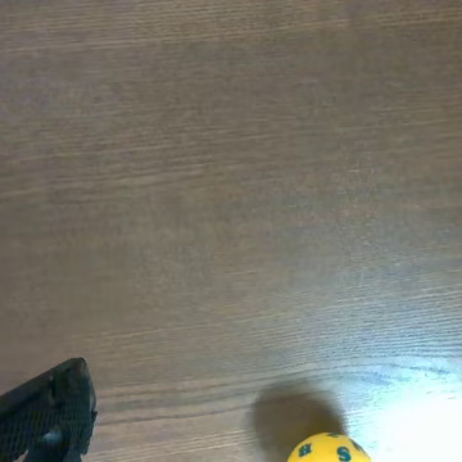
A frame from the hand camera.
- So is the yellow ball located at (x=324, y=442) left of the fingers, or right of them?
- right
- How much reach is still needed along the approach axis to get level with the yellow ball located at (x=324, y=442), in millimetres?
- roughly 131 millimetres
